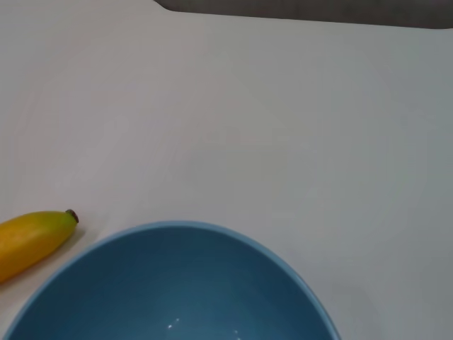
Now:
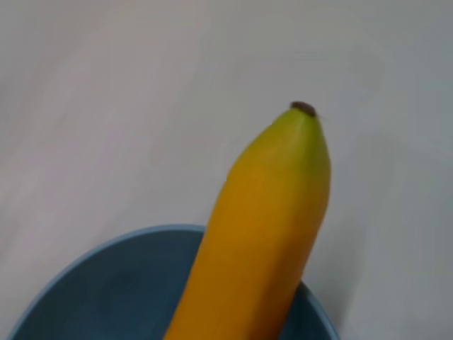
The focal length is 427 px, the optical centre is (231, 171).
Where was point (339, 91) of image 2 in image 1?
[250, 156]
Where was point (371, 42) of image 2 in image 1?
[278, 121]
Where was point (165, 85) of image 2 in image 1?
[107, 145]
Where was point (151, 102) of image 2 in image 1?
[94, 159]
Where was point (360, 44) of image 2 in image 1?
[269, 121]
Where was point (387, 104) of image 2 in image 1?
[286, 167]
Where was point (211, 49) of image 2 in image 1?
[150, 119]
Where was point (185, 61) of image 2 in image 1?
[127, 127]
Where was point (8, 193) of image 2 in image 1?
out of view
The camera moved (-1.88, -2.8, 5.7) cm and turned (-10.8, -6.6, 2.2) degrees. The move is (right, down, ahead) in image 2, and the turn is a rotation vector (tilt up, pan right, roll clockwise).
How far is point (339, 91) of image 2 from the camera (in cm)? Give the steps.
Same point in image 1: (250, 156)
Lens distortion: small
Corrected for the turn = (250, 156) rotated by (10.8, 6.6, -2.2) degrees = (299, 71)
Shift in x = 299 - 339 = -40 px
Pixels from centre = 299 - 231 = 68 px
Depth = (focal length * move right - pixels from centre * move ahead) / shift = (427 * (-1.88) - 68 * 5.7) / (-40) = (-802.76 - 387.6) / (-40) = -1190.36 / (-40) = 29.8 cm
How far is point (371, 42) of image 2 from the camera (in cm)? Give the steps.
Same point in image 1: (278, 121)
Lens distortion: small
Corrected for the turn = (278, 121) rotated by (10.8, 6.6, -2.2) degrees = (328, 32)
Shift in x = 328 - 371 = -43 px
Pixels from centre = 328 - 231 = 97 px
Depth = (focal length * move right - pixels from centre * move ahead) / shift = (427 * (-1.88) - 97 * 5.7) / (-43) = (-802.76 - 552.9) / (-43) = -1355.66 / (-43) = 31.5 cm
